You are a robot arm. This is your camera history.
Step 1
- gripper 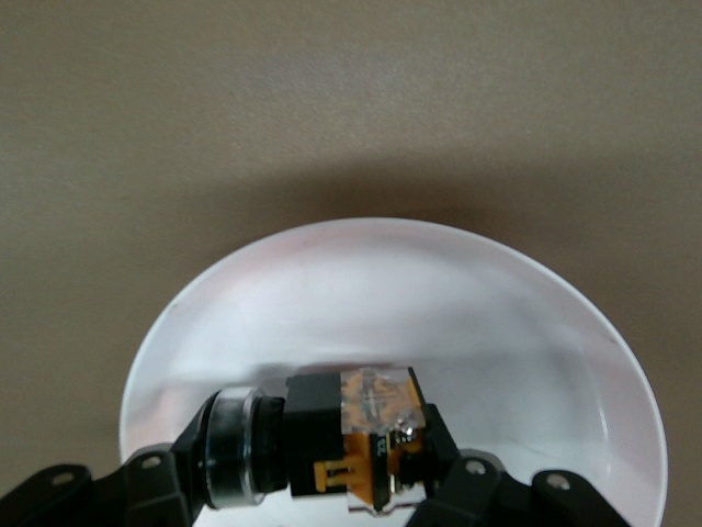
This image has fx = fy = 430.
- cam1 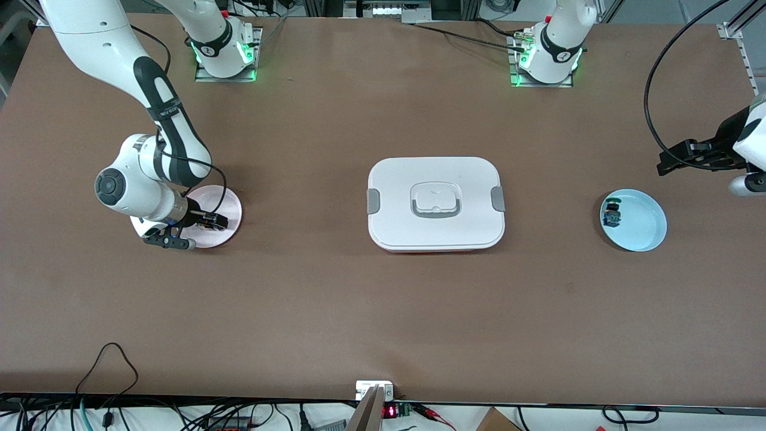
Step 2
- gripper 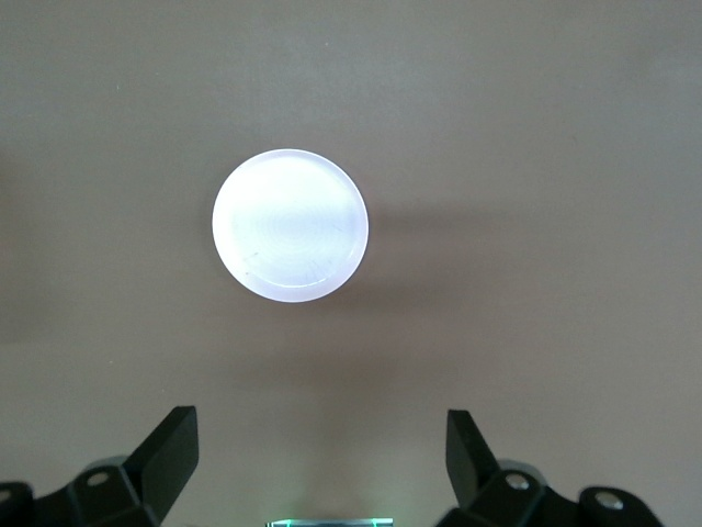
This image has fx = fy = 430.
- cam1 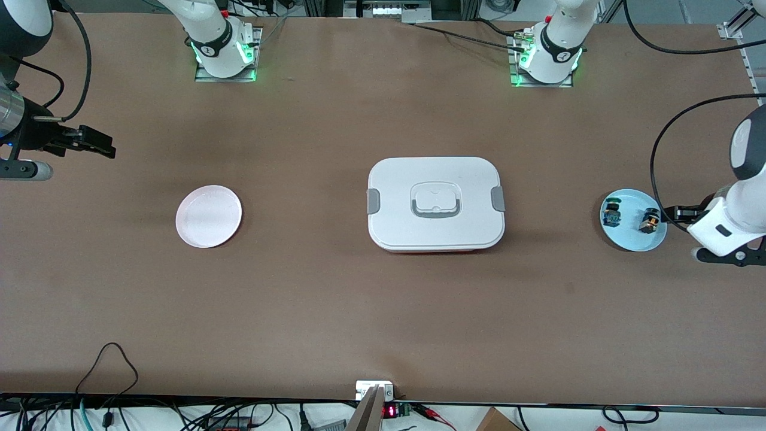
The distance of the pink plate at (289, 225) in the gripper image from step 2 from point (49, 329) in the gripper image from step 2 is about 348 millimeters.
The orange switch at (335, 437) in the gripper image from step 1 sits 116 millimeters from the camera.
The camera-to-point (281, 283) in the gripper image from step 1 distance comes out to 146 millimeters.
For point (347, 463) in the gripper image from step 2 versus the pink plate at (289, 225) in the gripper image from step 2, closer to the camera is the pink plate at (289, 225) in the gripper image from step 2.
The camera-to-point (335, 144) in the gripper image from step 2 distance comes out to 498 millimeters.
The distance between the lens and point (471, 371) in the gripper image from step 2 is 581 millimeters.
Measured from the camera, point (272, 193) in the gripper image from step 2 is 509 millimeters away.
